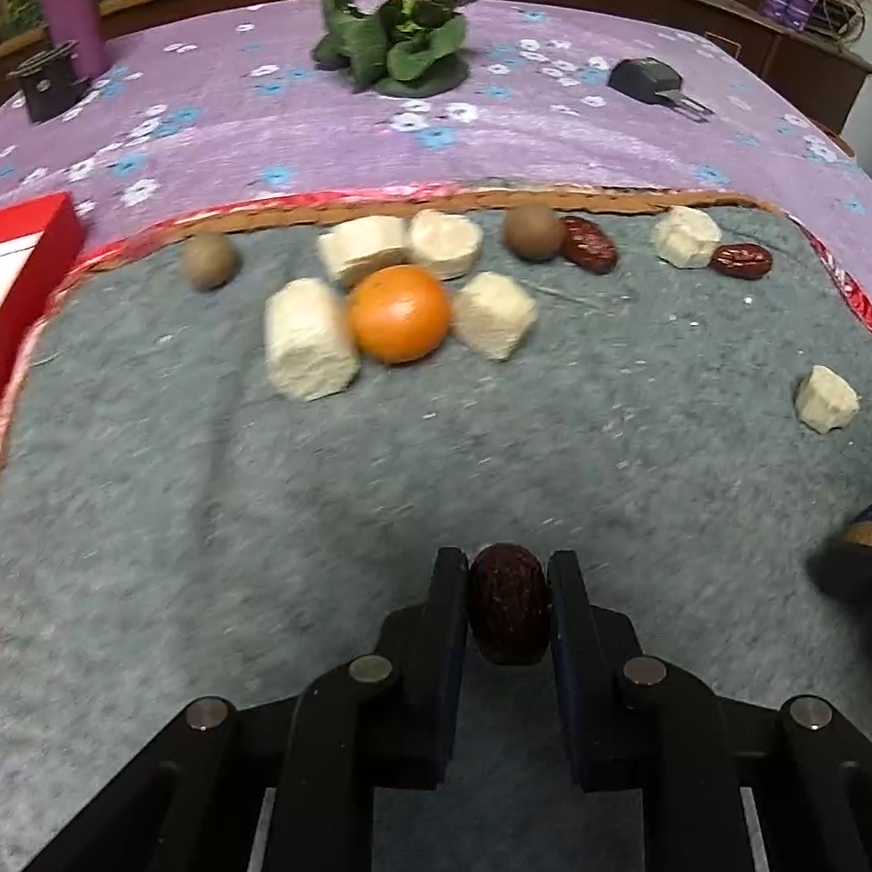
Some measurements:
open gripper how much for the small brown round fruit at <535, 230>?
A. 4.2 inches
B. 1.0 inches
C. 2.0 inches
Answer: B
